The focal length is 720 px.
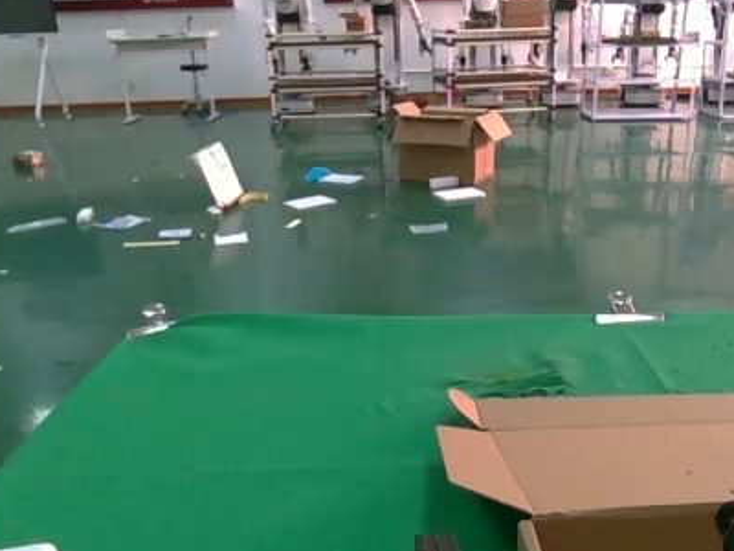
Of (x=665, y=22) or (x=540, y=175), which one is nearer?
(x=540, y=175)

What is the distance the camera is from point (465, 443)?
53.8 centimetres

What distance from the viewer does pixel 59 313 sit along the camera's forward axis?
2.54m

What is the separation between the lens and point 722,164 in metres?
4.02

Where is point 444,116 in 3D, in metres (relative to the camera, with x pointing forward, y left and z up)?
(4.010, -0.437, 0.880)

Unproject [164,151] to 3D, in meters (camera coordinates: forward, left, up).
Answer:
(4.787, 1.313, 0.804)

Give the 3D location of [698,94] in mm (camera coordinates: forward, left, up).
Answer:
(5206, -2451, 1339)

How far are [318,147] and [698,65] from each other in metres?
2.83

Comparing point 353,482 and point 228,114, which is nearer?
point 353,482

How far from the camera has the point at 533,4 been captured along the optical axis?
16.568ft

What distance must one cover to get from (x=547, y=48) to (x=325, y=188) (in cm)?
224.0

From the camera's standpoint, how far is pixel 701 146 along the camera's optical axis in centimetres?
443.3

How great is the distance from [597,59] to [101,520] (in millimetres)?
5313

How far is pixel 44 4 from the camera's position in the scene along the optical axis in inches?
209.52

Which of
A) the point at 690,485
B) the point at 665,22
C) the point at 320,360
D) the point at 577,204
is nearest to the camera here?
the point at 690,485

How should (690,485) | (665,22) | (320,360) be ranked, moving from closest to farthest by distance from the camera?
(690,485) → (320,360) → (665,22)

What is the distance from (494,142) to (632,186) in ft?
2.64

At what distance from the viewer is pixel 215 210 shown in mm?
3617

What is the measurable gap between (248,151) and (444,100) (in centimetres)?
145.2

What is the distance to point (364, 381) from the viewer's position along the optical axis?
689 millimetres

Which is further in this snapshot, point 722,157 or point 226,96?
point 226,96

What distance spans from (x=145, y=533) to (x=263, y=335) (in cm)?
31.9

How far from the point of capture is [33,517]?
521 mm
